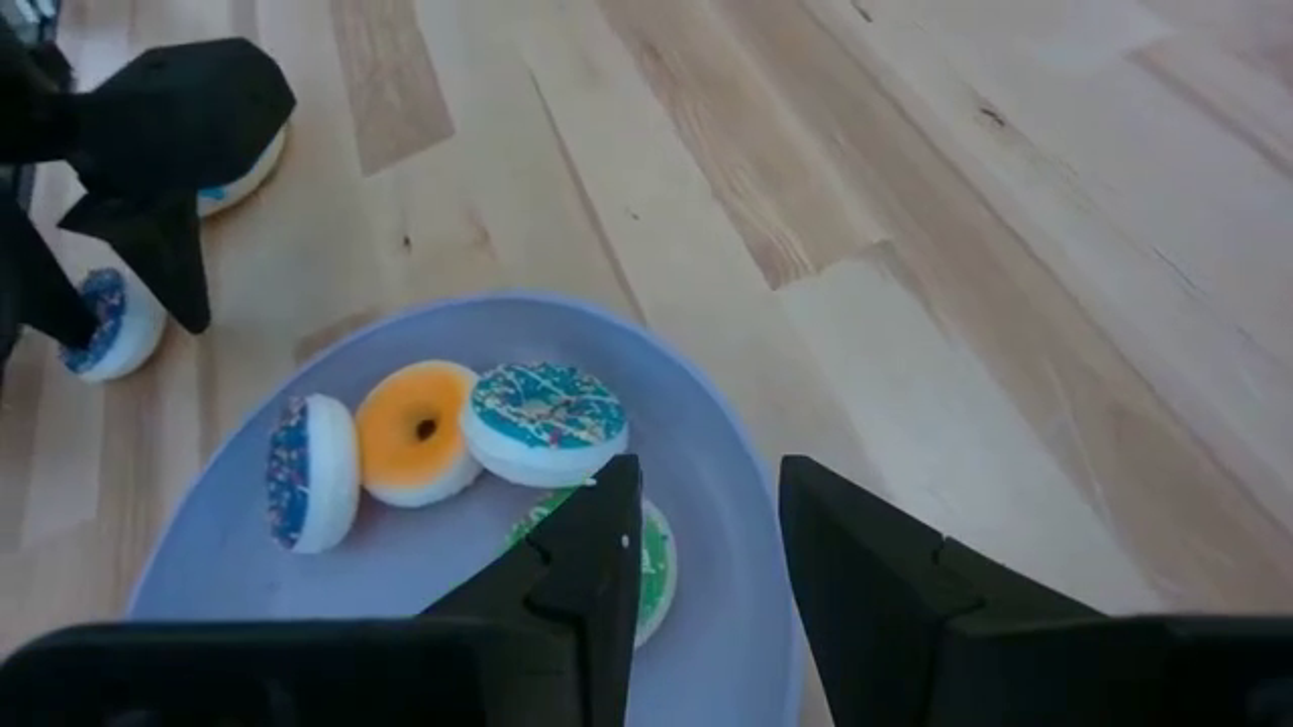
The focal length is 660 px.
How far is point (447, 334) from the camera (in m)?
0.225
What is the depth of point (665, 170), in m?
0.261
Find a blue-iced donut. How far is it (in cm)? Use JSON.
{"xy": [546, 423], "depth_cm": 18.1}
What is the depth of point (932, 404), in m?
0.197
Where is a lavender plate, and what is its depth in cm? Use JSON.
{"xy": [720, 663], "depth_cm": 16.6}
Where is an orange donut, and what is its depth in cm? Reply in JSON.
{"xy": [419, 465], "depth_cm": 20.0}
